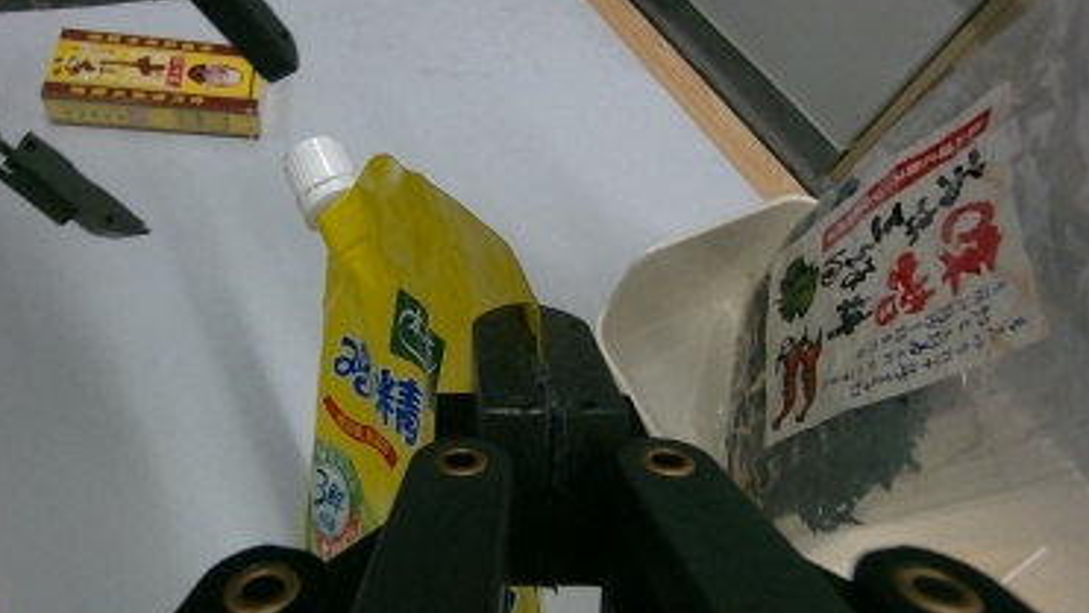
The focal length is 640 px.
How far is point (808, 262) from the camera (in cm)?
28.5
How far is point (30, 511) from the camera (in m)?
0.272
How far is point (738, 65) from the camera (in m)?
1.517
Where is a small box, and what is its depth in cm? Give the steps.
Pixel: (130, 80)
Edge pixels: (49, 75), (262, 90)
Apparent span = sqrt((262 - 49)^2 + (90 - 75)^2) = 214 px
Physical span ≈ 12.0 cm
Distance from the camera = focal length * physical span / apparent span = 640 * 12.0 / 214 = 35.9 cm
